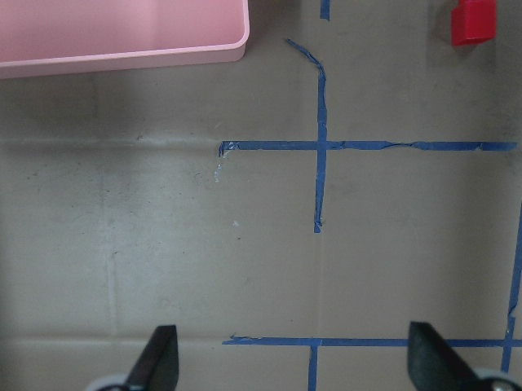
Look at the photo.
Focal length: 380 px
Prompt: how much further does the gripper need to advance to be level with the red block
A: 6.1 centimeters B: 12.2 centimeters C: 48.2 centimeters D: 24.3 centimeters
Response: D

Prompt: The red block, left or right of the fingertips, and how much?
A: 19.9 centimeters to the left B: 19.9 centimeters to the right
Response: B

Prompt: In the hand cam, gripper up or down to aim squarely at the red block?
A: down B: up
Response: B

